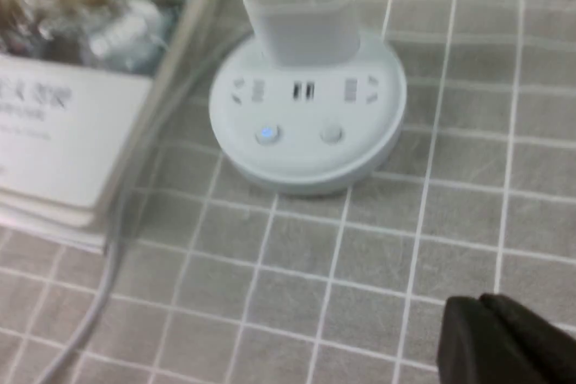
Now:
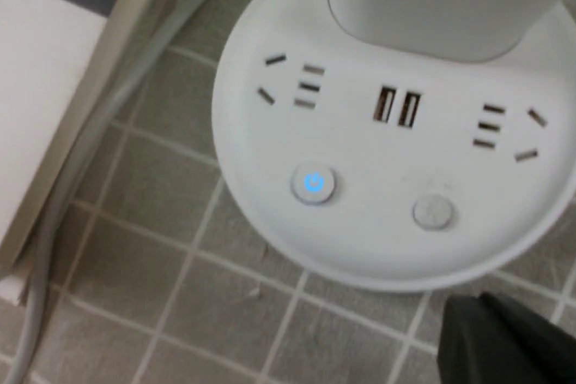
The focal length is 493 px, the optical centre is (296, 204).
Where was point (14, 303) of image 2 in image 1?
[99, 253]
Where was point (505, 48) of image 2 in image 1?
[349, 52]
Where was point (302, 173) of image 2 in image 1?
[260, 128]
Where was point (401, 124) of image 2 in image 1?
[307, 98]
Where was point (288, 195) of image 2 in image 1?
[254, 141]
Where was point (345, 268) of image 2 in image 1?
[291, 172]
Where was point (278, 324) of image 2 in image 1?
[263, 232]
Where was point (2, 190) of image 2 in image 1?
[100, 166]
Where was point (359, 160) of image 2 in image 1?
[289, 117]
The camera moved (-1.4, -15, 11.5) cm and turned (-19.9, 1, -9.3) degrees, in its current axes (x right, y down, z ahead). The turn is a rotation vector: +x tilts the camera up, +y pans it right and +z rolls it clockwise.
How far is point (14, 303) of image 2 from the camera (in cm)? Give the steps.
Same point in image 1: (99, 253)
Lens distortion: small
With the camera's turn undone = (99, 253) rotated by (19.9, -1, 9.3) degrees = (90, 44)
Disparity in y = 44 - 303 = -259 px
Pixels from centre = 44 - 204 = -160 px
Depth = (focal length × move down - pixels from centre × move ahead) / disparity = (493 × (-15) - (-160) × 11.5) / (-259) = (-7395 - (-1840)) / (-259) = -5555 / (-259) = 21.4 cm
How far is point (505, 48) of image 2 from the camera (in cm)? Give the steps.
Same point in image 1: (349, 52)
Lens distortion: small
With the camera's turn undone = (349, 52) rotated by (19.9, -1, 9.3) degrees = (394, -153)
Disparity in y = -153 - 48 = -201 px
Pixels from centre = -153 - 204 = -357 px
Depth = (focal length × move down - pixels from centre × move ahead) / disparity = (493 × (-15) - (-357) × 11.5) / (-201) = (-7395 - (-4105.5)) / (-201) = -3289.5 / (-201) = 16.4 cm
